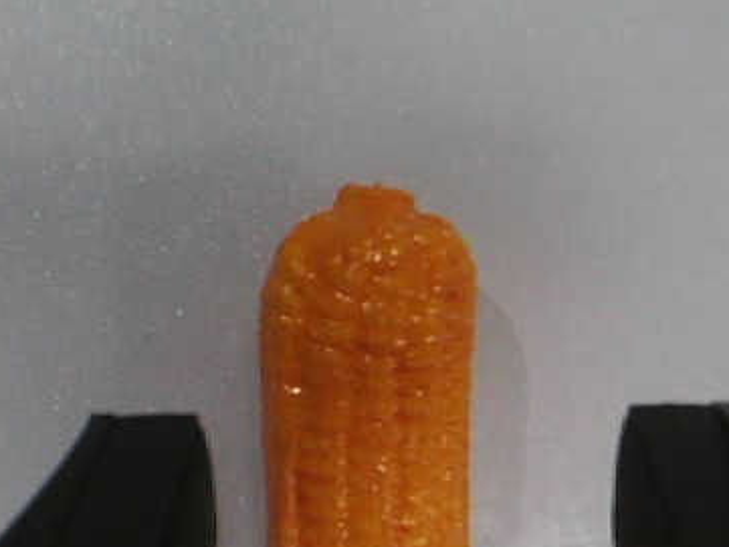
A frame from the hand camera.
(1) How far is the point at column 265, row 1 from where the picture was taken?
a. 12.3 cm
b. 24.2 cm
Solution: b
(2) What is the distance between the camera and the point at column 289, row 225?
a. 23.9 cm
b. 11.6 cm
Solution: a
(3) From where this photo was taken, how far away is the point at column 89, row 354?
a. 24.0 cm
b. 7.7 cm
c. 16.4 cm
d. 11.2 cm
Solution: a
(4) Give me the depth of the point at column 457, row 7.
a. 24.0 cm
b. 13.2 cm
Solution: a
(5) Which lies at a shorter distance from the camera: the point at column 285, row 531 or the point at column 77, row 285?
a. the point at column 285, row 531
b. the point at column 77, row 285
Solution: a
